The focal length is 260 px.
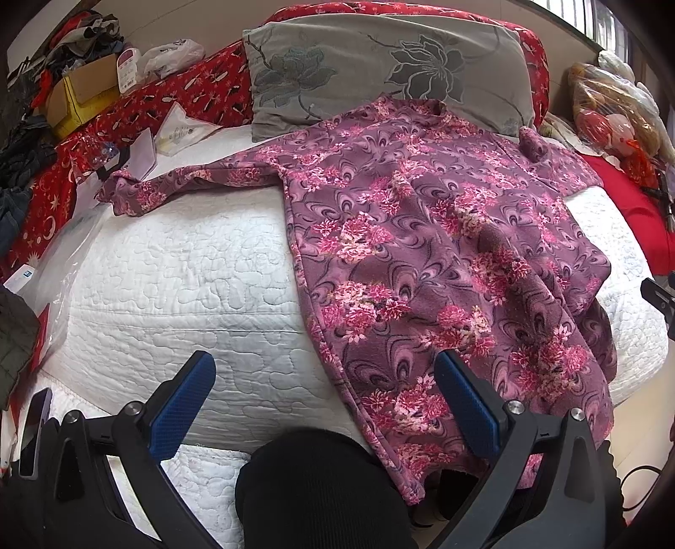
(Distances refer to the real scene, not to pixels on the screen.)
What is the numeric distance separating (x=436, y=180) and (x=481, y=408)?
0.26 meters

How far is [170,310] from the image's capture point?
222mm

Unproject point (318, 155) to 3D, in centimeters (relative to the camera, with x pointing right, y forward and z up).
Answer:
(-1.0, 32.8, 16.4)

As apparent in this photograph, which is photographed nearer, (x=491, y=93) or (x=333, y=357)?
(x=333, y=357)

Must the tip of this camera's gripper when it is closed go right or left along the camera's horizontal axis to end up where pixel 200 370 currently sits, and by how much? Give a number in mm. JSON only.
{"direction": "left", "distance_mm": 51}

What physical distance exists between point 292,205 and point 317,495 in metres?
0.26

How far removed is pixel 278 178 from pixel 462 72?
1.420 ft

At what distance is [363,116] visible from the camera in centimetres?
37.3

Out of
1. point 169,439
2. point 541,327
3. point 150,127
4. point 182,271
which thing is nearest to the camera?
point 169,439

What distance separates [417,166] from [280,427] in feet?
1.06

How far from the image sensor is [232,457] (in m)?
0.19

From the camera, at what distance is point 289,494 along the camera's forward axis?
5.26 inches

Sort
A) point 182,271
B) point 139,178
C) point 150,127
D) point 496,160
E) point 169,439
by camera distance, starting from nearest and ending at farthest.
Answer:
1. point 169,439
2. point 182,271
3. point 496,160
4. point 139,178
5. point 150,127

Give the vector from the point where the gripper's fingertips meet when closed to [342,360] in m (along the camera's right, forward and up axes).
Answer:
(0.013, 0.063, -0.030)

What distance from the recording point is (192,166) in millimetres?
273

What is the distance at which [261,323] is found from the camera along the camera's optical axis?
0.691 ft

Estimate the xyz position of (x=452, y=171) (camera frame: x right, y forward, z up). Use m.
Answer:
(0.168, 0.300, 0.140)

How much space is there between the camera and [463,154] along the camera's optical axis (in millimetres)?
331

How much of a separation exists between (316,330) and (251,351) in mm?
59

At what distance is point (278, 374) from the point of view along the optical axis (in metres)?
0.20

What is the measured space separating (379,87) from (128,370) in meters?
0.57

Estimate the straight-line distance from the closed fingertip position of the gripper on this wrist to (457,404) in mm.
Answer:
72

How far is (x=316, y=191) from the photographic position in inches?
10.71

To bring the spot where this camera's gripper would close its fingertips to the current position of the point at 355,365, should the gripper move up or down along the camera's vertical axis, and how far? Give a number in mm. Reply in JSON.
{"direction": "down", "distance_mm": 34}

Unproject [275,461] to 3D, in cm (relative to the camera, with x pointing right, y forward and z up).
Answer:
(-3.9, 16.3, -14.4)

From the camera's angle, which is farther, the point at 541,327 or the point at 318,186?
the point at 318,186

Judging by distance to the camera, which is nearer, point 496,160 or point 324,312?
point 324,312
